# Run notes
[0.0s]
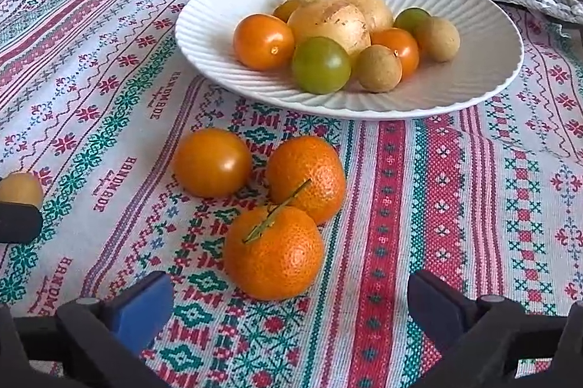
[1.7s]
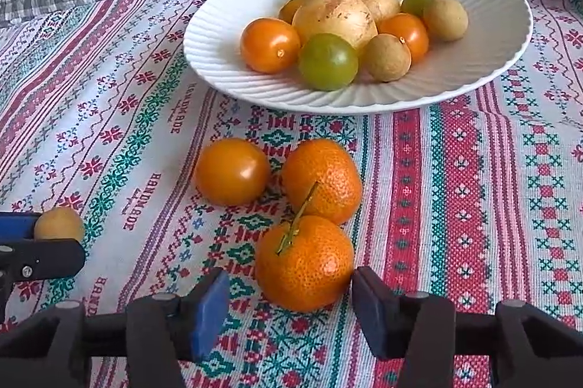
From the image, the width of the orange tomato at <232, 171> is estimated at 3.6 cm.
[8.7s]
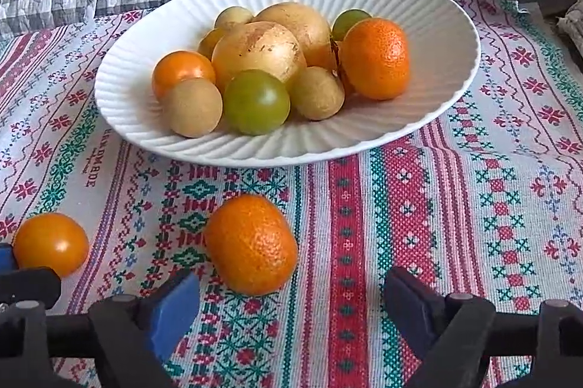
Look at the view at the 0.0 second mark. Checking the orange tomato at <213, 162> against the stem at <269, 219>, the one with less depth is the stem.
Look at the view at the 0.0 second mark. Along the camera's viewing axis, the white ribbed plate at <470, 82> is 21.4 cm out.
